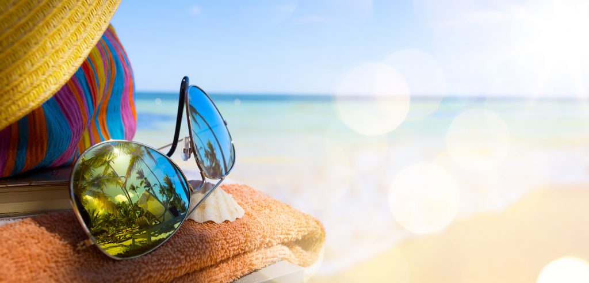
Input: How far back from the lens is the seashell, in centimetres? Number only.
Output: 25.4
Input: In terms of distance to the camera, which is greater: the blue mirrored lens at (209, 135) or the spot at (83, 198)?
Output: blue mirrored lens at (209, 135)
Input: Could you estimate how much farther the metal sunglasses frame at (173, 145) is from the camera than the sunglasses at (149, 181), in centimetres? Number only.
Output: 4.1
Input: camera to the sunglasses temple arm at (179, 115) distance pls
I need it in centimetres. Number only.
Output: 26.8
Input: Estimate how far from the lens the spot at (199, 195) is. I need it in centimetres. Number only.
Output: 25.8
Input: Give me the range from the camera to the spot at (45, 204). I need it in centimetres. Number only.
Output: 24.5
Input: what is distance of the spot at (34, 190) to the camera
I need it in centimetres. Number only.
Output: 24.2
